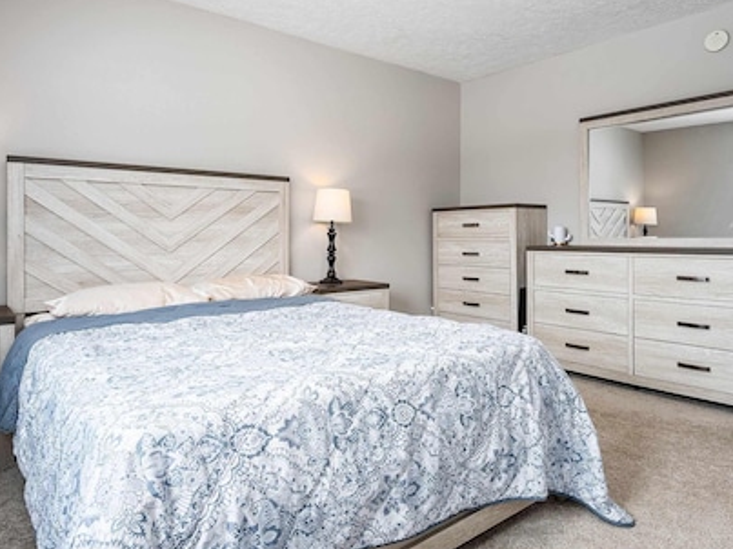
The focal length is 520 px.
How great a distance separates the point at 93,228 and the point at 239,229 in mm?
873

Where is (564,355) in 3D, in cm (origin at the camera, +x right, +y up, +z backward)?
(143, -57, -375)

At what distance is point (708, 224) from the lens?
339 centimetres

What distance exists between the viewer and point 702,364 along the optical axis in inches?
120

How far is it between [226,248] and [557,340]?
243 cm

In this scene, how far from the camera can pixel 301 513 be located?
49.7 inches

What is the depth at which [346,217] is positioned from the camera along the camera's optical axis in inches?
147

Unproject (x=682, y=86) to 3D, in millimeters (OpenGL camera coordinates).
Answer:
(2171, 1296, -3449)

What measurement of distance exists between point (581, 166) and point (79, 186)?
3499mm

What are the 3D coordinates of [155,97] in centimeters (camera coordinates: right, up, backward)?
(-130, 110, -313)

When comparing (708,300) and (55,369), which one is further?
(708,300)

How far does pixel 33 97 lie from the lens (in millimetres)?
2750

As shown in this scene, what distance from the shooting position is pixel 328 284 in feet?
12.1

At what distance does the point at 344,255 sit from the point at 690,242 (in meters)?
2.45

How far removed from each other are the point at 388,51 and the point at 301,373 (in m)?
3.30

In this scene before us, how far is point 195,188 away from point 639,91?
10.5ft

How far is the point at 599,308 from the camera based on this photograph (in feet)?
11.5

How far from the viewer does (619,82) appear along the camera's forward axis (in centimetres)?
377

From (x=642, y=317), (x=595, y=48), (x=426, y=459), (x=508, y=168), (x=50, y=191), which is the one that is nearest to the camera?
(x=426, y=459)

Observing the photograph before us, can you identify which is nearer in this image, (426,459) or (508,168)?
(426,459)

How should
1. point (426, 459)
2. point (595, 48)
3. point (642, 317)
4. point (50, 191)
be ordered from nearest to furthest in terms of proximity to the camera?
point (426, 459) → point (50, 191) → point (642, 317) → point (595, 48)

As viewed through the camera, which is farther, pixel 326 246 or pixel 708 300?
pixel 326 246

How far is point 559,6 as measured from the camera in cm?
321
